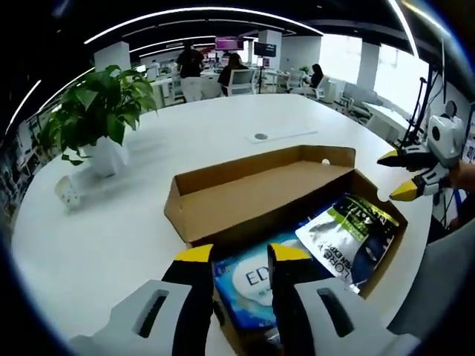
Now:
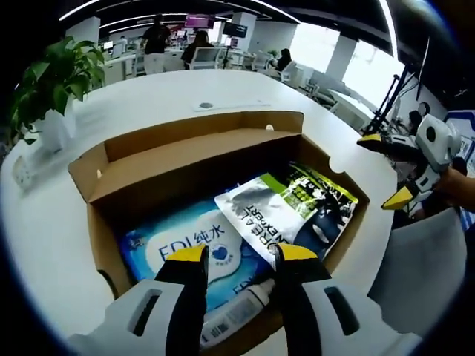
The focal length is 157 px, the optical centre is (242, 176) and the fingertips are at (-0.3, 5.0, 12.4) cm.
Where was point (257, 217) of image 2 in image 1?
[327, 244]
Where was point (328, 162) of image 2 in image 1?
[376, 193]
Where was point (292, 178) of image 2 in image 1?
[349, 209]
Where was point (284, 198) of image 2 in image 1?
[345, 227]
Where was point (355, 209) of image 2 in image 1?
[396, 231]
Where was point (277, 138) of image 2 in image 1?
[337, 176]
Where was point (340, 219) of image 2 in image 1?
[385, 240]
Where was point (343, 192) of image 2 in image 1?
[387, 217]
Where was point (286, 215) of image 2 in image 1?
[347, 241]
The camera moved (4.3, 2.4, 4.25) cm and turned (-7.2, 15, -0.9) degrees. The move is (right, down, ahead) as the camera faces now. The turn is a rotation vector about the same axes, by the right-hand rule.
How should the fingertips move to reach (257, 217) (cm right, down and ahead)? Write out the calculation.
In image 1: (327, 244)
Lens distortion: too large to triangulate
Estimated depth: about 14.7 cm
Right of the camera = (x - centre x) * depth / focal length = (257 - 242) * 14.7 / 157 = 1.4 cm
Down from the camera = (y - centre y) * depth / focal length = (217 - 176) * 14.7 / 157 = 3.8 cm
Offset = (right, down, depth) - fingertips = (1.4, 3.8, 14.7) - (-0.3, 5.0, 12.4) = (1.7, -1.2, 2.3) cm
Between the fingers? no
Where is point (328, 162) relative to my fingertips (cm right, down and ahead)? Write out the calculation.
In image 1: (376, 193)
Lens distortion: too large to triangulate
Estimated depth: about 20.6 cm
Right of the camera: about 12.6 cm
Down from the camera: about -2.2 cm
Offset = (right, down, depth) - fingertips = (12.6, -2.2, 20.6) - (-0.3, 5.0, 12.4) = (12.9, -7.2, 8.2) cm
Between the fingers? no
